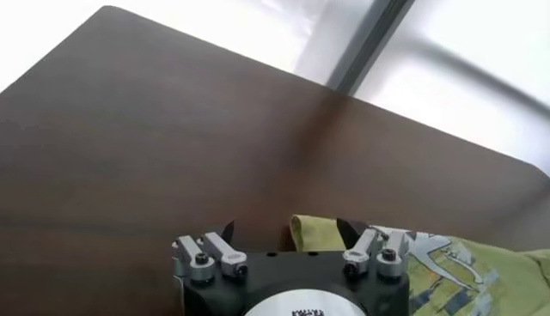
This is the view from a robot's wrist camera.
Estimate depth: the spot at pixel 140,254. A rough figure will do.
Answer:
Approx. 7 inches.
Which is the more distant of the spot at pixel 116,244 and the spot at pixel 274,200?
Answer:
The spot at pixel 274,200.
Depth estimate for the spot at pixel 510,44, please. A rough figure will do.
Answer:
Approx. 31 inches.
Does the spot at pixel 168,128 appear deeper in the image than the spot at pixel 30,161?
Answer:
Yes.
